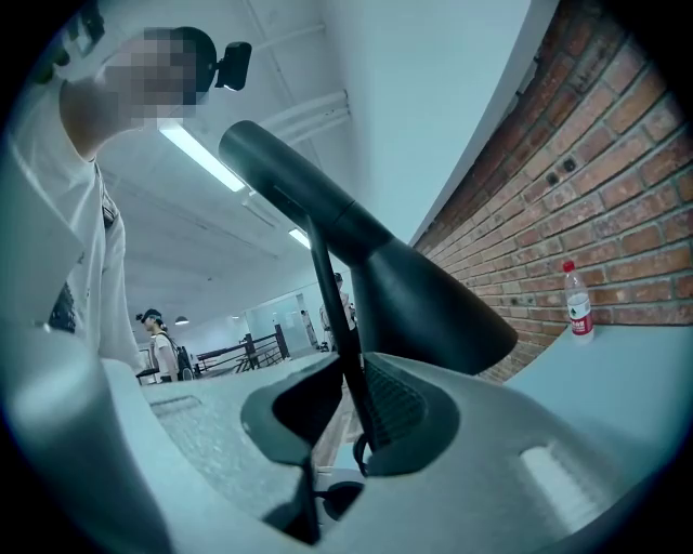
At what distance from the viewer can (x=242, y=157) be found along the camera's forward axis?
0.11 meters

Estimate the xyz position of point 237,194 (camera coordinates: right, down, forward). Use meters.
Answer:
(-1.431, -1.018, 1.737)

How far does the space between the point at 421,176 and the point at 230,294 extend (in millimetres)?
6338

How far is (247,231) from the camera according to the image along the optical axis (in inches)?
134.09

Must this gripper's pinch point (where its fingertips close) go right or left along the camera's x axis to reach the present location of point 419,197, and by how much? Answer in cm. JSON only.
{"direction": "right", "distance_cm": 40.5}

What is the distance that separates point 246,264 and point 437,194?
19.651 ft

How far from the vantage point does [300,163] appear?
0.12m

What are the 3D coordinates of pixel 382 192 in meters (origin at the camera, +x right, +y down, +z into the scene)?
(0.314, -0.768, 1.432)

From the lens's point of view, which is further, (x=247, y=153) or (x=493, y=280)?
(x=493, y=280)

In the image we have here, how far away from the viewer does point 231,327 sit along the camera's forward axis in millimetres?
5110

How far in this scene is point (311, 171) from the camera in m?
0.12

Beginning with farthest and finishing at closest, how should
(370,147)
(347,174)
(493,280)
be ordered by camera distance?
(347,174), (370,147), (493,280)

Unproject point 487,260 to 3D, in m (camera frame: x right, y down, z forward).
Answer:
(0.668, -0.064, 0.651)

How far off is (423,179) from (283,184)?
0.83m

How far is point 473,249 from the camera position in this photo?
0.73 metres

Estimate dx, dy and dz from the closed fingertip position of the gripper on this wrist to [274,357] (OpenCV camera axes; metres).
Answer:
(-2.290, 2.532, 4.332)

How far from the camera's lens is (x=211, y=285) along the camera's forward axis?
4.83 meters

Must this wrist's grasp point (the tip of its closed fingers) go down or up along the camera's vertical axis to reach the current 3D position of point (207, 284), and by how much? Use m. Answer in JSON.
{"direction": "down", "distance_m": 0.320}

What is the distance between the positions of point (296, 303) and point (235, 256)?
254.8 cm

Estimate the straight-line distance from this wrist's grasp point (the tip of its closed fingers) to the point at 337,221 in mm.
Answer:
94

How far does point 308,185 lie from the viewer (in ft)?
0.38

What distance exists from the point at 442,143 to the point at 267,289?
5.61 meters

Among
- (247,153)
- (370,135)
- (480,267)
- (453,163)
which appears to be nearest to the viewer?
(247,153)

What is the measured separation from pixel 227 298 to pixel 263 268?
5.571 ft

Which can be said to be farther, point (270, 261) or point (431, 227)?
point (270, 261)

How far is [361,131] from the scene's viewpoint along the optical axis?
3.892 feet

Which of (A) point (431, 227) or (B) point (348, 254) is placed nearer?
(B) point (348, 254)
